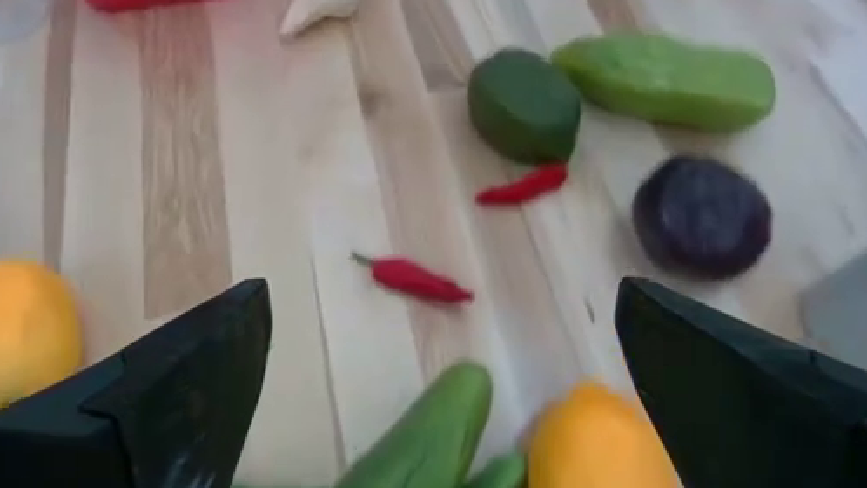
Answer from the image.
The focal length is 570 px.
Sliding the camera sideways to get the orange fruit near (592, 459) out of the shot quickest, which way should it move, right or left?
Answer:
Left.
If this image were displayed normally, would the orange fruit near (592, 459) show up on the left or right half?
Answer:
Right.
